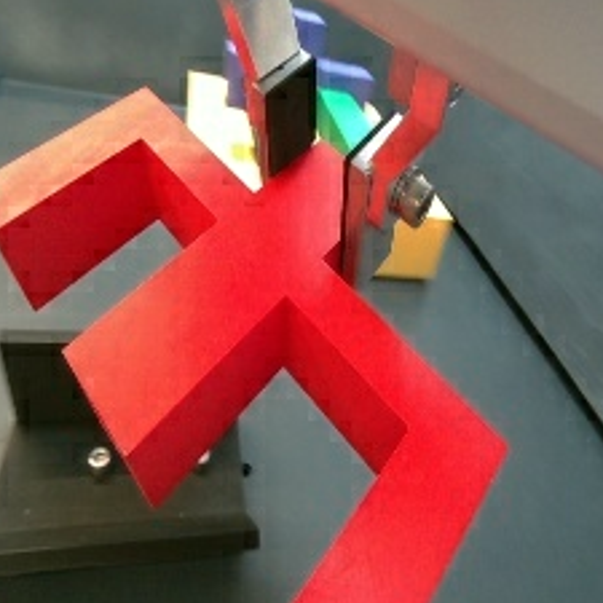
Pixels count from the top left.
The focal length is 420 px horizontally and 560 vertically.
distance from the bright red plastic arch-shaped block at x=245, y=306 to pixel x=462, y=531 is roughly 6.8cm
Between pixel x=151, y=4 and the bright red plastic arch-shaped block at x=245, y=306, the one that lies farther from the camera is pixel x=151, y=4.
The distance between the lens and pixel x=68, y=156 is 14.1cm.
Seen from the camera, pixel x=84, y=1 lies at a depth of 50.1cm.
